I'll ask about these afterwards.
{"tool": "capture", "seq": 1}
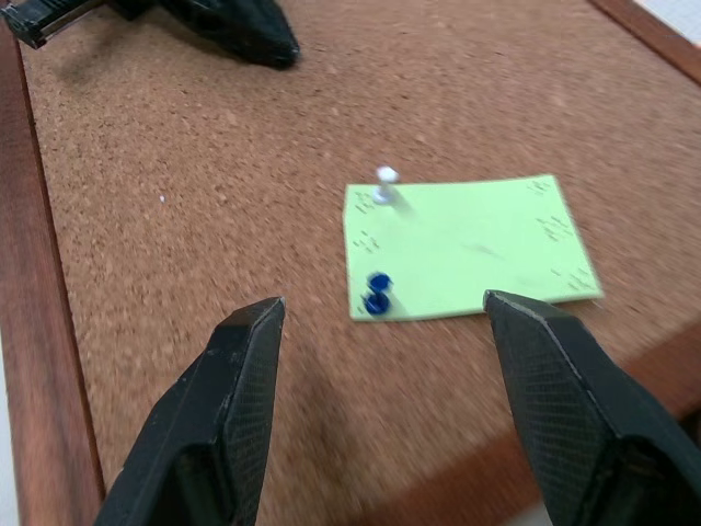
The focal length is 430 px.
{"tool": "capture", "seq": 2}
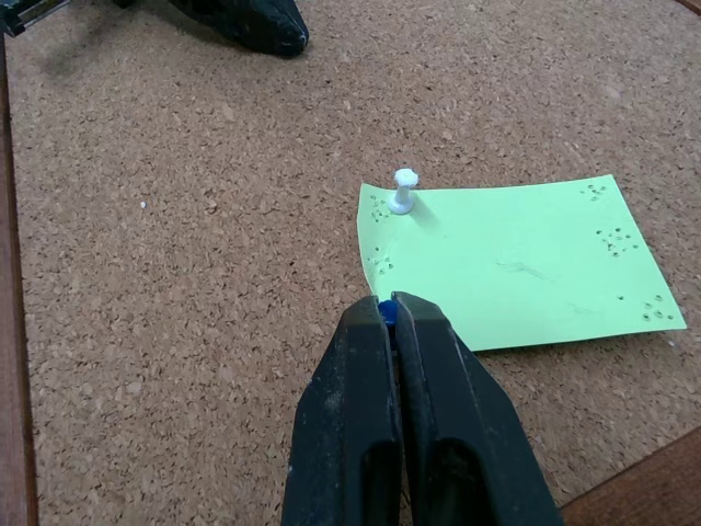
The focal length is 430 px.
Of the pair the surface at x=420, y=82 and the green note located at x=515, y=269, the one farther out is the surface at x=420, y=82.
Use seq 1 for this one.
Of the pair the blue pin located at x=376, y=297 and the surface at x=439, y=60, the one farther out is the surface at x=439, y=60.
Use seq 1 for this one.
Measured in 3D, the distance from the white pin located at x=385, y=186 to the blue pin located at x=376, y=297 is 0.04m.
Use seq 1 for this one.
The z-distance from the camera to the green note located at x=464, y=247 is 0.14m.
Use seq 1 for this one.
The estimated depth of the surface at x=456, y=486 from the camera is 0.11m.
